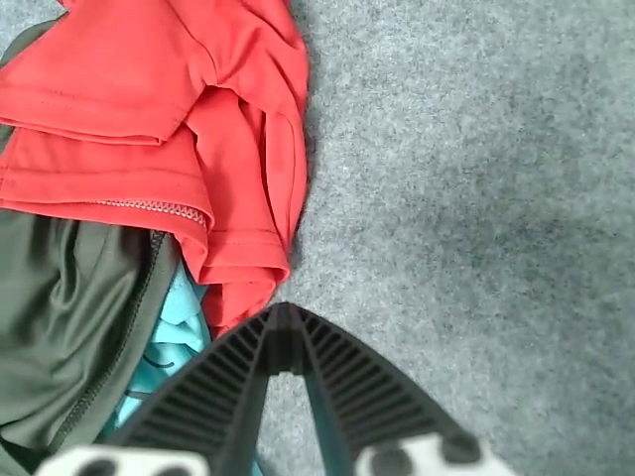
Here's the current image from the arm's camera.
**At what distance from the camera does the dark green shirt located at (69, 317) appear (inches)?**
8.2 inches

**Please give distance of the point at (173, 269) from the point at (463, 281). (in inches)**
5.5 inches

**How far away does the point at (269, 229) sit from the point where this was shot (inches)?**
8.6 inches

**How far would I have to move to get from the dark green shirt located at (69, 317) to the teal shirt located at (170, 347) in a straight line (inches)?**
1.9 inches

